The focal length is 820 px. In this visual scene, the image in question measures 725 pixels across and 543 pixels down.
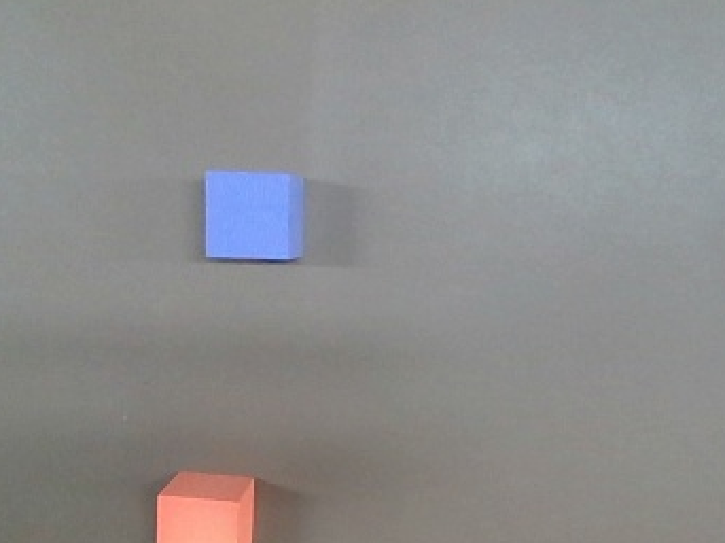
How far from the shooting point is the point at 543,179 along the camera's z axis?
627mm

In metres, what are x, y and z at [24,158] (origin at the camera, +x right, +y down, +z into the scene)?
(-0.262, -0.087, 0.667)

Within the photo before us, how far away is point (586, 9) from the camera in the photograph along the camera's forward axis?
616 millimetres

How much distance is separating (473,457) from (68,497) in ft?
1.107

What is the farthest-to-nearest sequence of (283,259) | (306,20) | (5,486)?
(5,486)
(306,20)
(283,259)

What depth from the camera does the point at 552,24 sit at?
61.9cm

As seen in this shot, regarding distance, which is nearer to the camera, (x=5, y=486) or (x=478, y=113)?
(x=478, y=113)

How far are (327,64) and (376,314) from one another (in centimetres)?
19.3

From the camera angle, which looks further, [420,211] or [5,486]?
[5,486]

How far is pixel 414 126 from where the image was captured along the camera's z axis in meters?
0.634

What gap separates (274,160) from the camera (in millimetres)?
647

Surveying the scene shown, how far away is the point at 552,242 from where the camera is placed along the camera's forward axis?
63.0 centimetres

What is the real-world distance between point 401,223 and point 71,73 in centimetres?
27.7

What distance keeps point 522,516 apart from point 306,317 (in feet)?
0.782

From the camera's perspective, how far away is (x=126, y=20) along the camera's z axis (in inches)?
25.62

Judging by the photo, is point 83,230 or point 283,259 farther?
point 83,230

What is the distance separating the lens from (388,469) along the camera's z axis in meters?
0.655

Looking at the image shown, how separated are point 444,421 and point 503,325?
0.090m

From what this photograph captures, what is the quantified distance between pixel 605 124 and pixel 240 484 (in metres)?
0.397

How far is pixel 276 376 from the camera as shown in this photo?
0.659 metres

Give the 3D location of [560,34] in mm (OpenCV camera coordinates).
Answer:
(148, -175, 619)

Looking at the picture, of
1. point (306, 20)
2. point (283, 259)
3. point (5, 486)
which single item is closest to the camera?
point (283, 259)

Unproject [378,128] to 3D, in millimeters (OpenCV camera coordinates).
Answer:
(13, -107, 637)
